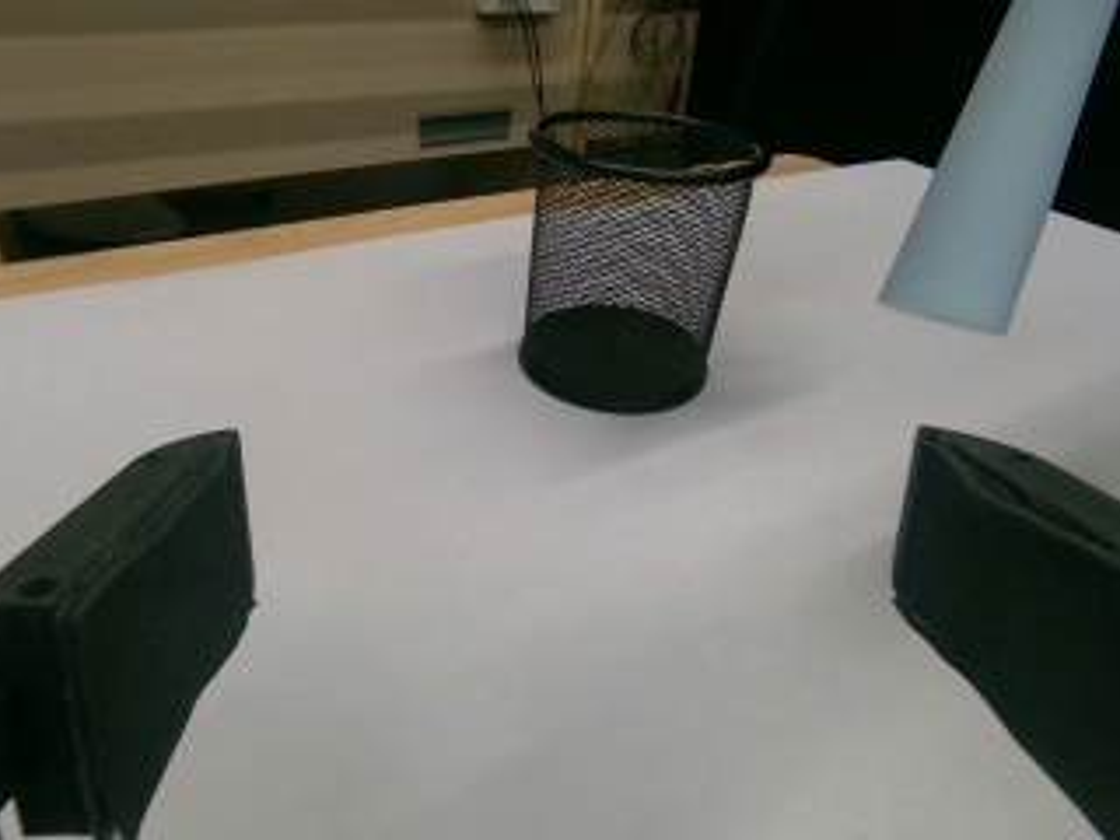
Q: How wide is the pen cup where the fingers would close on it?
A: 0.075 metres
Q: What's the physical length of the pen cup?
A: 0.124 metres
